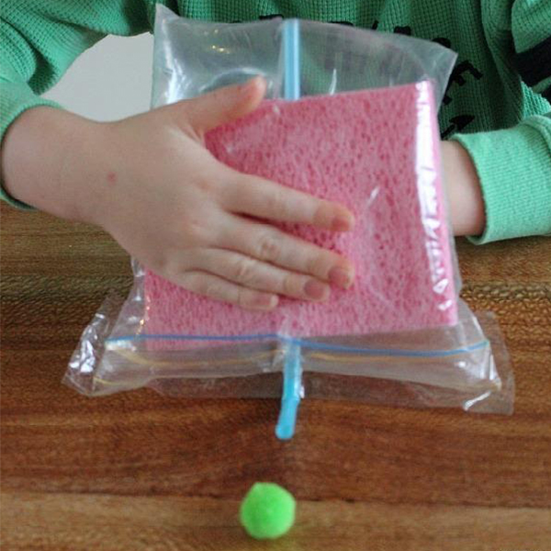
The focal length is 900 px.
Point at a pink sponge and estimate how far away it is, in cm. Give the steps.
Location: (354, 175)
Edge pixels: (185, 346), (433, 104)
Apparent span = sqrt((433 - 185)**2 + (346 - 104)**2) = 347 px
True span ~ 15.6 cm
Distance = focal length * true span / apparent span = 900 * 15.6 / 347 = 40.5 cm
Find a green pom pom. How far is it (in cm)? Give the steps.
Location: (267, 511)
Edge pixels: (258, 538), (276, 484)
Apparent span = sqrt((276 - 258)**2 + (538 - 484)**2) = 57 px
True span ~ 2.3 cm
Distance = focal length * true span / apparent span = 900 * 2.3 / 57 = 36.3 cm
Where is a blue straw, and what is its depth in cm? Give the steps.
Location: (294, 346)
Edge pixels: (286, 438), (290, 19)
Apparent span = sqrt((290 - 286)**2 + (438 - 19)**2) = 419 px
True span ~ 19.5 cm
Distance = focal length * true span / apparent span = 900 * 19.5 / 419 = 41.9 cm
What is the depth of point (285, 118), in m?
0.407
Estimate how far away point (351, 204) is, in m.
0.402
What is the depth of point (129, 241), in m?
0.452
